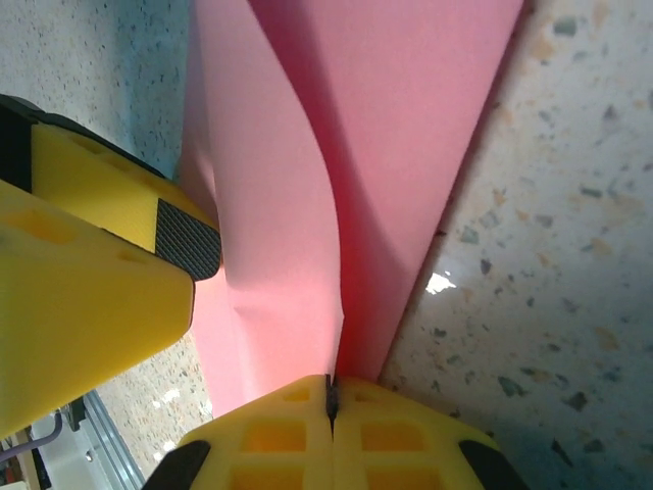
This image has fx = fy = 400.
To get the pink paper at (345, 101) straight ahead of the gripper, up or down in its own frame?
up
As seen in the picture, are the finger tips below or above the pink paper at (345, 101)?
below
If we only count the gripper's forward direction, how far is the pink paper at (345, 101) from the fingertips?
1.3 cm
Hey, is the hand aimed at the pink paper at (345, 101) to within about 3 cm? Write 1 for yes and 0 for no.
0
